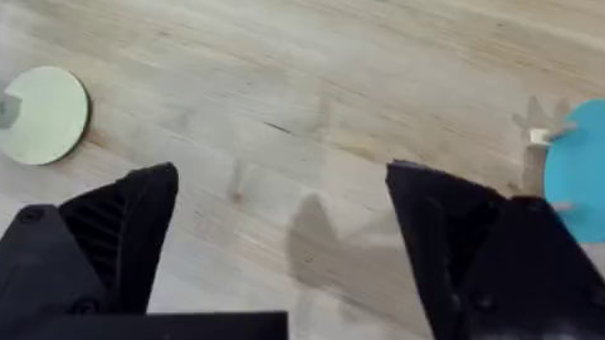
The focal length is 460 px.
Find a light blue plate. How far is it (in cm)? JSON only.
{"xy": [594, 171], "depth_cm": 35.6}
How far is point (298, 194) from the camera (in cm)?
46.6
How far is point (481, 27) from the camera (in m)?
0.468
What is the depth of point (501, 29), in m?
0.464
